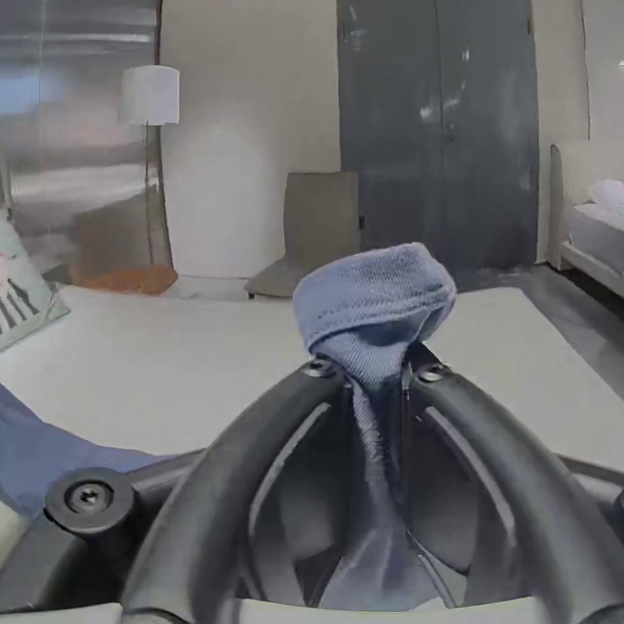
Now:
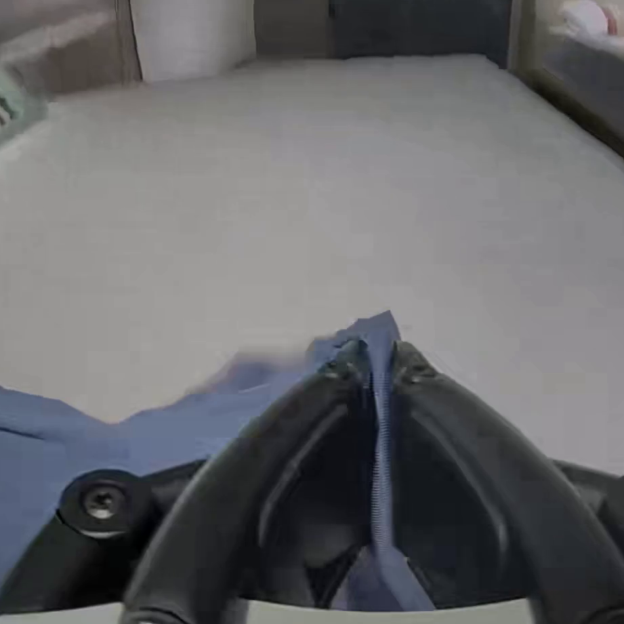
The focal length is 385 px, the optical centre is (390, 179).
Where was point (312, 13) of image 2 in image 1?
[342, 223]
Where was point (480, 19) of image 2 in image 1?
[509, 209]
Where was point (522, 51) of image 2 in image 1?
[551, 234]
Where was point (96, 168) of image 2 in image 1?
[123, 434]
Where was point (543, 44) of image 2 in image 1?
[573, 227]
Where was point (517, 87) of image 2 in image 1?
[555, 337]
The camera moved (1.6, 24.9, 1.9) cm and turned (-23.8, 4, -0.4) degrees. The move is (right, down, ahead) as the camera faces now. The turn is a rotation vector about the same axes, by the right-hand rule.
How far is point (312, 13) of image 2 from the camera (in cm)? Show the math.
Match in image 1: (342, 223)
Lens distortion: too large to triangulate
Depth ≈ 167.3 cm
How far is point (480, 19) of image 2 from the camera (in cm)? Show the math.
Match in image 1: (509, 209)
Lens distortion: too large to triangulate
Depth ≈ 262.5 cm
